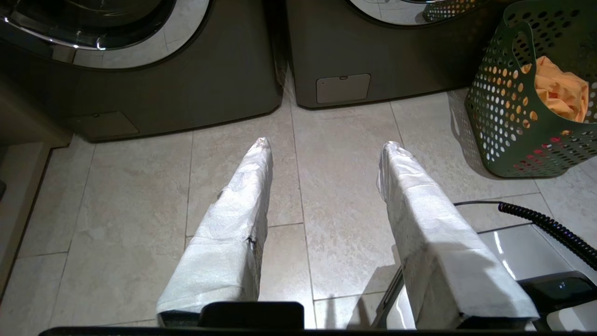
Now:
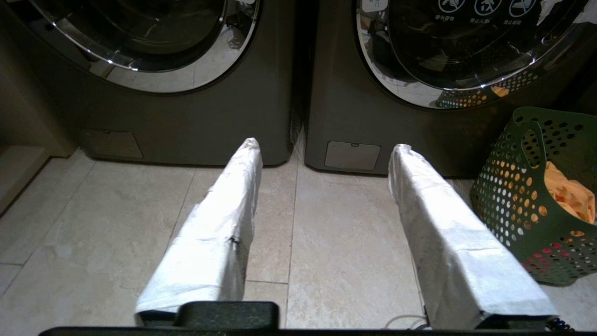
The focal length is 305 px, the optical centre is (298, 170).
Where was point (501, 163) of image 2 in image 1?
[493, 70]
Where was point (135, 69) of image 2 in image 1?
[103, 48]
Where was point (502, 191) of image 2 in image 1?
[495, 99]
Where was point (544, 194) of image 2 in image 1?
[534, 99]
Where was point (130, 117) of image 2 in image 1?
[114, 96]
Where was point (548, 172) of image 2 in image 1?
[542, 69]
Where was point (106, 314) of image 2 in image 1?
[153, 278]
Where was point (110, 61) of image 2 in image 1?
[75, 46]
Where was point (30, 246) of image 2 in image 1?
[66, 234]
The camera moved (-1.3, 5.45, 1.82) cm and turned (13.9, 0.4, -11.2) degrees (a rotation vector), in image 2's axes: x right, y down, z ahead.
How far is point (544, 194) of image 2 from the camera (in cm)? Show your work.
In image 1: (534, 99)
Lens distortion: small
Corrected for the turn = (534, 99) rotated by (-13.9, -0.4, 11.2) degrees = (531, 220)
Disparity in y = 220 - 194 = 26 px
Pixels from centre = 220 - 170 = 50 px
Depth = (focal length · move down - pixels from centre · move ahead) / disparity = (305 · 5.45 - 50 · 1.82) / 26 = (1662.25 - 91) / 26 = 1571.25 / 26 = 60.4 cm
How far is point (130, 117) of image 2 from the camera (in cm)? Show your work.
In image 1: (114, 96)
Lens distortion: small
Corrected for the turn = (114, 96) rotated by (-13.9, -0.4, 11.2) degrees = (129, 138)
Disparity in y = 138 - 117 = 21 px
Pixels from centre = 138 - 170 = -32 px
Depth = (focal length · move down - pixels from centre · move ahead) / disparity = (305 · 5.45 - (-32) · 1.82) / 21 = (1662.25 - (-58.24)) / 21 = 1720.49 / 21 = 81.9 cm
